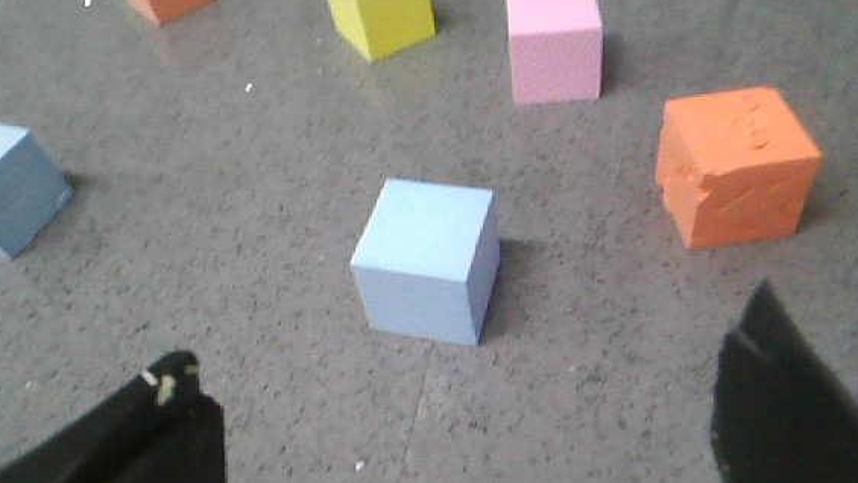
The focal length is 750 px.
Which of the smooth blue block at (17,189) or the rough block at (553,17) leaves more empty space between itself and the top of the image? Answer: the smooth blue block
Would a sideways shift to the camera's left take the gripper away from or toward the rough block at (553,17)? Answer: away from
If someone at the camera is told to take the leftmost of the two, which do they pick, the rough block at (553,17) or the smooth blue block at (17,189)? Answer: the smooth blue block
